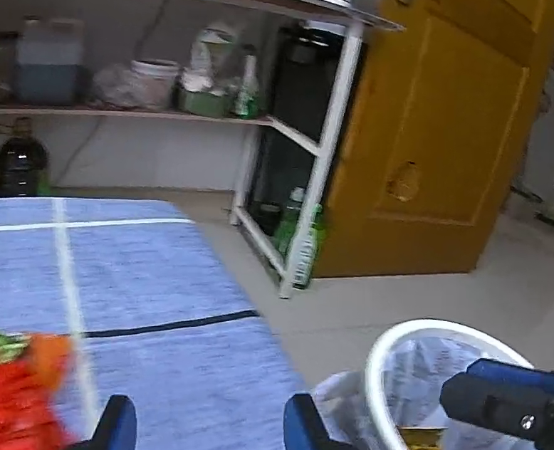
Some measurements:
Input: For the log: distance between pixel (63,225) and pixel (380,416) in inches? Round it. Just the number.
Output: 13
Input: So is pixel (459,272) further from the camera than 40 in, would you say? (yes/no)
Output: Yes.
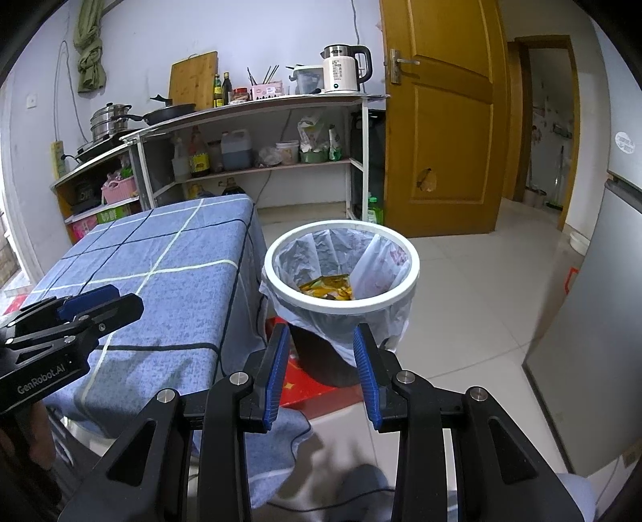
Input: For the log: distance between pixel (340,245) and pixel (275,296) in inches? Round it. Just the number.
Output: 8
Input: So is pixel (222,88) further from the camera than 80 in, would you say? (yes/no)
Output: No.
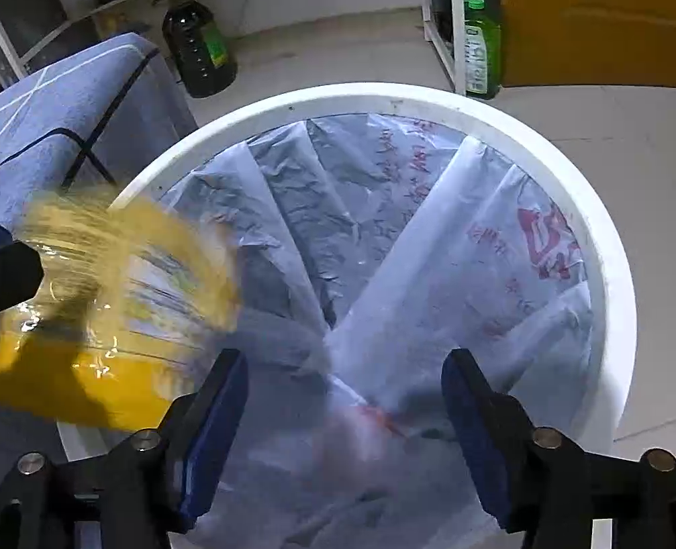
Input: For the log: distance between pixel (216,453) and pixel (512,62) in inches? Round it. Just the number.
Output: 39
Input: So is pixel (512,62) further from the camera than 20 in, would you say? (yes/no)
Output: Yes.
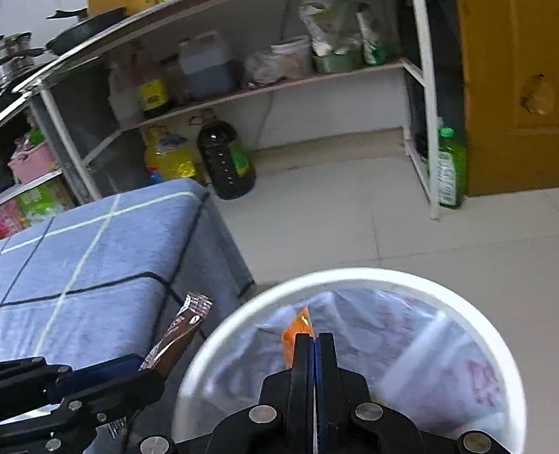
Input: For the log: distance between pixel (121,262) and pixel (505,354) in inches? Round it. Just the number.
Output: 15
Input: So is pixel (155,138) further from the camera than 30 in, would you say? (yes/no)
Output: Yes.
